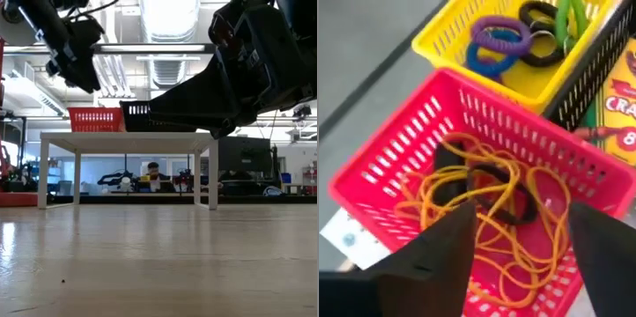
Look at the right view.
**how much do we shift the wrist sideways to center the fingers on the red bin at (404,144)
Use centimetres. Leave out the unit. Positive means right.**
-7.4

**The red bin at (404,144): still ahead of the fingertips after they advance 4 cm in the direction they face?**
Yes

